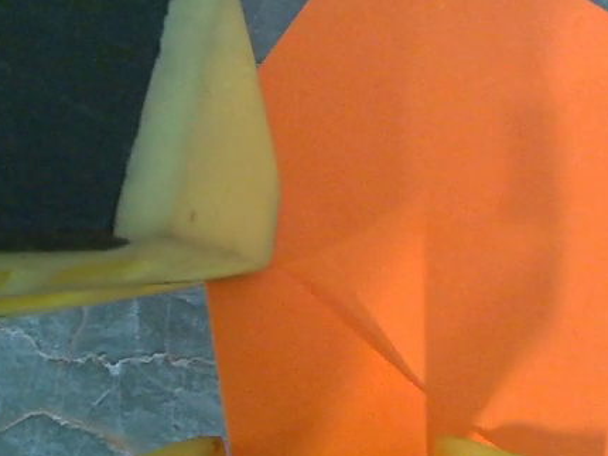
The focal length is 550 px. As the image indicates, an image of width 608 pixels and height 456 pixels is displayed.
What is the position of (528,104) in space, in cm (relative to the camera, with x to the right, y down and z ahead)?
(5.2, -2.9, 12.8)

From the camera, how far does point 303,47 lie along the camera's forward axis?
0.456 feet

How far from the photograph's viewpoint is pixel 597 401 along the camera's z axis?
0.345 ft

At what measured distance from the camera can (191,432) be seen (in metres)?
0.12

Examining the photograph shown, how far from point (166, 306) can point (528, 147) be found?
0.09m

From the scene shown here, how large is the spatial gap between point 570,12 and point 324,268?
88mm

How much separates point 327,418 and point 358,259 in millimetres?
34

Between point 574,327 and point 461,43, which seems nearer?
point 574,327

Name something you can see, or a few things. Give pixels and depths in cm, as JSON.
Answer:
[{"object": "sheet", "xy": [492, 176], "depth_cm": 12.3}]

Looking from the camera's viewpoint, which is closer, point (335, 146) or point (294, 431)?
point (294, 431)

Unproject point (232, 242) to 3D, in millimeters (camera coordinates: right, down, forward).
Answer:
(-8, 2, 65)

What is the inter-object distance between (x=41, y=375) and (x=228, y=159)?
95 millimetres

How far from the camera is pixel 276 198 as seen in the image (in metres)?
0.08

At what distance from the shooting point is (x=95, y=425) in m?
0.12

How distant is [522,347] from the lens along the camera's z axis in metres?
0.11

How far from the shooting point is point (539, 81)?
129mm

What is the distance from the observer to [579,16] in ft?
0.44
